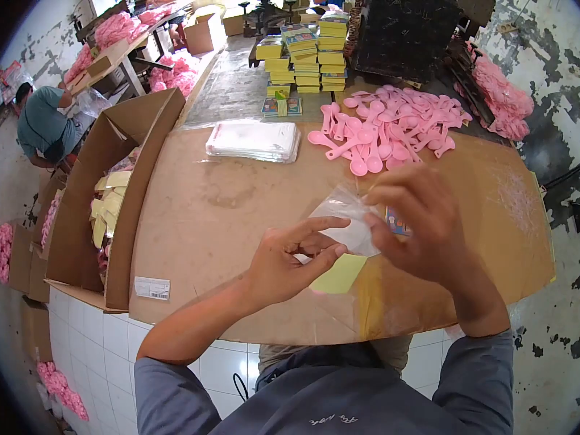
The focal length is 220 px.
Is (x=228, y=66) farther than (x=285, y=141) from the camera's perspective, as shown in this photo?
Yes

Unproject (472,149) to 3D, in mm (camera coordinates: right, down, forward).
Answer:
(506, -192, 447)

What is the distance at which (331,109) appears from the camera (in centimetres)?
48.6

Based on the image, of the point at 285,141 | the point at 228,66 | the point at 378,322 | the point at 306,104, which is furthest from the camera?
the point at 228,66

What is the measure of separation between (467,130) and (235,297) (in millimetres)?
751

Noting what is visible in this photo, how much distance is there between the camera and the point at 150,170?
44.6cm

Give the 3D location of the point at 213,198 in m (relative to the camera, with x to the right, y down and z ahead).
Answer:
(-0.149, -0.037, 0.417)

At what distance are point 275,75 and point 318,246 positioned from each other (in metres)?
0.46

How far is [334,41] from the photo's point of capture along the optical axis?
36.8 cm

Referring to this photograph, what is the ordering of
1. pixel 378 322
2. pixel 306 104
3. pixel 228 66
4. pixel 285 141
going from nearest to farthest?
pixel 378 322
pixel 285 141
pixel 306 104
pixel 228 66

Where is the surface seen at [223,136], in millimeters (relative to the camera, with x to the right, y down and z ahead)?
(-143, -171, 438)

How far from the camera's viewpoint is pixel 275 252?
0.24 metres

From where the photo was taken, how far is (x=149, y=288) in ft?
1.16

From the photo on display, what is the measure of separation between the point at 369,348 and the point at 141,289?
509mm

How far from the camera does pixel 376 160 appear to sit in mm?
417

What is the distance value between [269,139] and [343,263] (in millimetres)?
283

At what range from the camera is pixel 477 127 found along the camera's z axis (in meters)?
0.50

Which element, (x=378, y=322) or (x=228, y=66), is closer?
(x=378, y=322)

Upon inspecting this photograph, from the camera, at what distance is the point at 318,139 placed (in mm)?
449

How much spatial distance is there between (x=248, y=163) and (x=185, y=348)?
362 millimetres

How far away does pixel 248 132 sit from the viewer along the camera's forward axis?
0.44 meters

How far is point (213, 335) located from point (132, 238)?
279 mm
